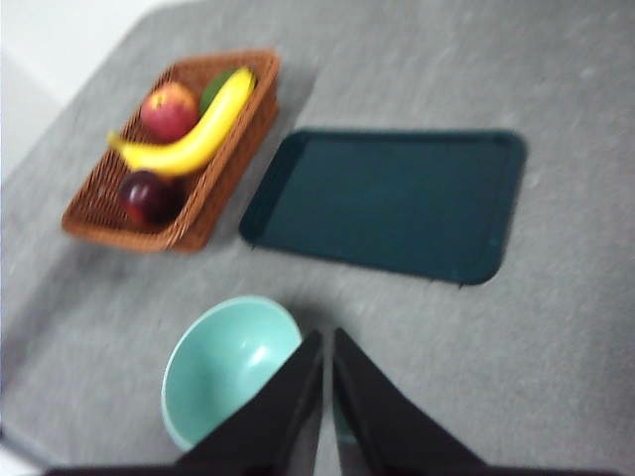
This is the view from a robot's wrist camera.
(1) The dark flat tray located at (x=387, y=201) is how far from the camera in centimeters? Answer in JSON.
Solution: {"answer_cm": 43.2}
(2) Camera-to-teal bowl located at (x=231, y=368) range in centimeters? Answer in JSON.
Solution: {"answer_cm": 38.6}
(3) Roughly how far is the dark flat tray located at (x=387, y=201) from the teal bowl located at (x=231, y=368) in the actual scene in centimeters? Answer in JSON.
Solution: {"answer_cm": 20.9}
